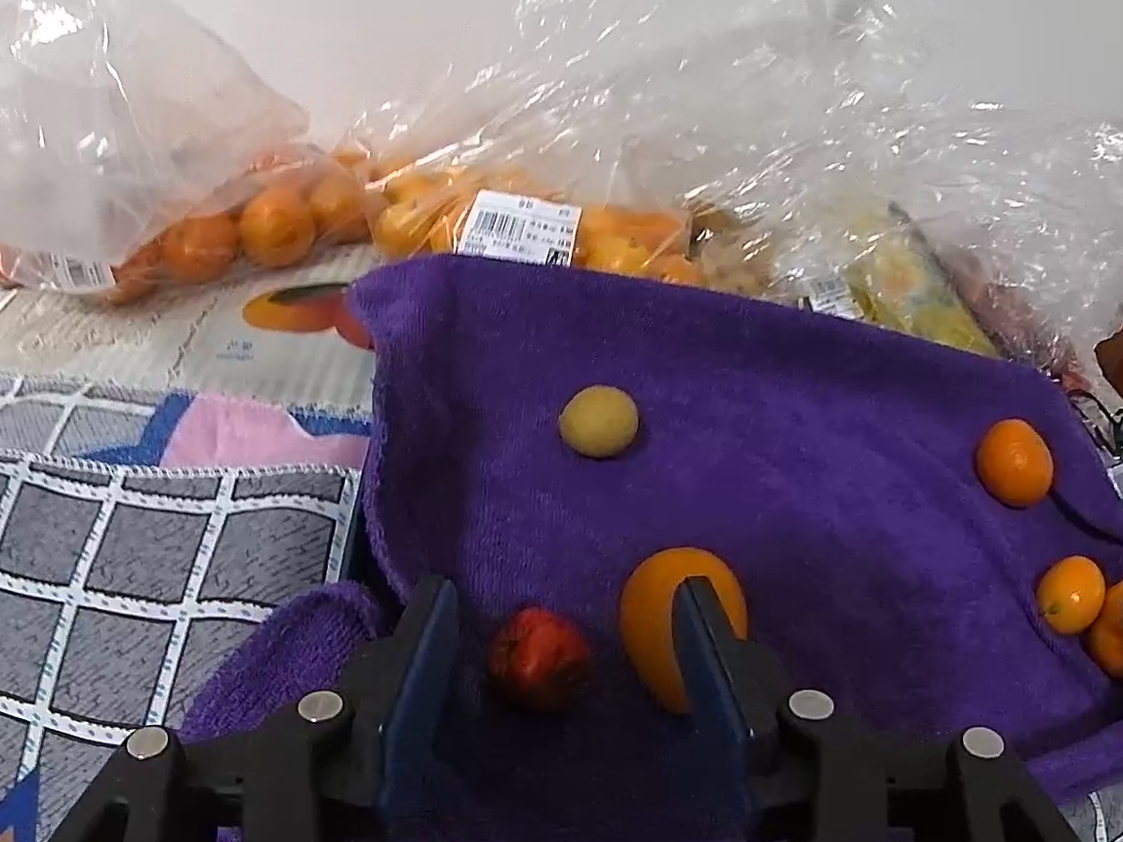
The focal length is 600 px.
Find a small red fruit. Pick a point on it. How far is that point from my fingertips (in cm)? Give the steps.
Where the fingertips would meet: pixel (563, 595), depth ≈ 13.1 cm
Small red fruit: pixel (536, 659), depth ≈ 12.7 cm
Forward = object depth - fingertip depth = 12.7 - 13.1 = -0.4 cm
Right of the fingertips ≈ -0.6 cm
Down from the fingertips ≈ 1.4 cm
Straight-line distance = √(forward² + right² + down²) = √((-0.4)² + (-0.6)² + 1.4²) = 1.6 cm
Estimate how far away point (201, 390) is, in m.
0.195
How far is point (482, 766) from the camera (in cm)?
12.3
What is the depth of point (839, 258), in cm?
27.7
